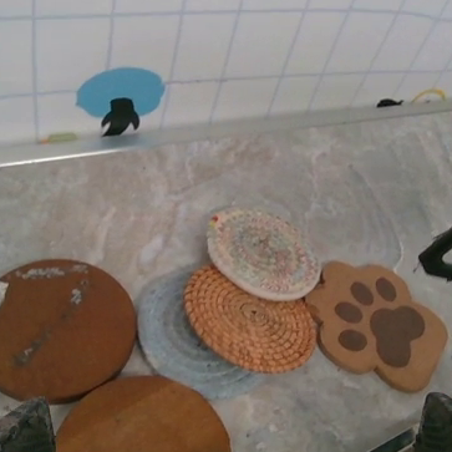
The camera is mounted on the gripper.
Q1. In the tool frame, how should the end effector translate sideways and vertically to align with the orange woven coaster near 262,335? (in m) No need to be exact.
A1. The alignment correction needed for the orange woven coaster near 262,335 in the tool frame is 0.02 m right and 0.14 m down.

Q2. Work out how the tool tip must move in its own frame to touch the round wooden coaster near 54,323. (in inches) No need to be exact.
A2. The gripper should go 5 in left, 5 in down and 8 in forward.

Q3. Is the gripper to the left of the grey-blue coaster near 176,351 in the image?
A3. nope

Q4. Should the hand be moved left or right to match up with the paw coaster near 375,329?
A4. It's right for the paw coaster near 375,329.

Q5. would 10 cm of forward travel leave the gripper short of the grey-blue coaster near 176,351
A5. yep

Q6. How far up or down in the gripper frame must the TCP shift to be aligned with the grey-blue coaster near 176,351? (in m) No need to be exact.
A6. The gripper's vertical error to the grey-blue coaster near 176,351, expressed in its own frame, is 0.15 m down.

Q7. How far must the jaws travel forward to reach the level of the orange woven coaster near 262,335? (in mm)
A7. Approximately 219 mm.

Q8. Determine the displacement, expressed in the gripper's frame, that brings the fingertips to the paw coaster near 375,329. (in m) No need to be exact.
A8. The fingertips will meet the paw coaster near 375,329 after a gripper-frame move of 0.12 m right, 0.17 m down and 0.26 m forward.

